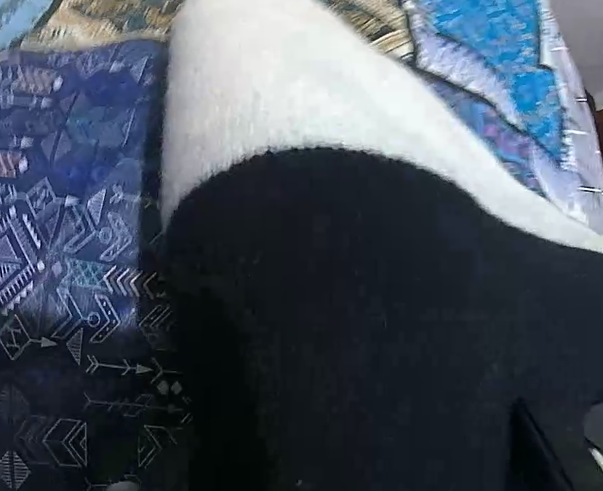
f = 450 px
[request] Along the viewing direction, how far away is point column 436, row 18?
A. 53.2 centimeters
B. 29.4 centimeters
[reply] B
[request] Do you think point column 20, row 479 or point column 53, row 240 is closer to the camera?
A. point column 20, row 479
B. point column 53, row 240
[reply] A
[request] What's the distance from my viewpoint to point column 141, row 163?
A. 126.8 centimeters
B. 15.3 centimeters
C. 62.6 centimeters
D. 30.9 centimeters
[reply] B
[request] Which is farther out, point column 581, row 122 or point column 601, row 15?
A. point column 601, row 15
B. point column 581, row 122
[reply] A
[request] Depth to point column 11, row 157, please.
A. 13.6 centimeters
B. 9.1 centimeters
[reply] A
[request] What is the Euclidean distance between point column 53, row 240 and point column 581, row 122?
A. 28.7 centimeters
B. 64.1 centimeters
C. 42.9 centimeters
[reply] B
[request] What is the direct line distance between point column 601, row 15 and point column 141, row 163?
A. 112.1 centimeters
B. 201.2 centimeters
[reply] B
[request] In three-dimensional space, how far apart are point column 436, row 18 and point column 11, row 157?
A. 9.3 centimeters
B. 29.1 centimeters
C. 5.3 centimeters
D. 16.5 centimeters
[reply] B
